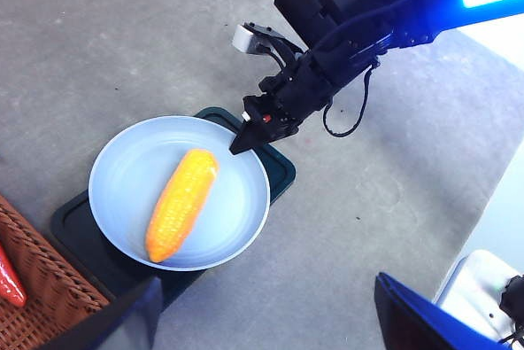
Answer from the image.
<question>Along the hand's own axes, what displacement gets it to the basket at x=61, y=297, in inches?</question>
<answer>Left: 7.5 in; down: 5.9 in; forward: 8.1 in</answer>
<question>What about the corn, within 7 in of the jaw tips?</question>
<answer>Nope</answer>
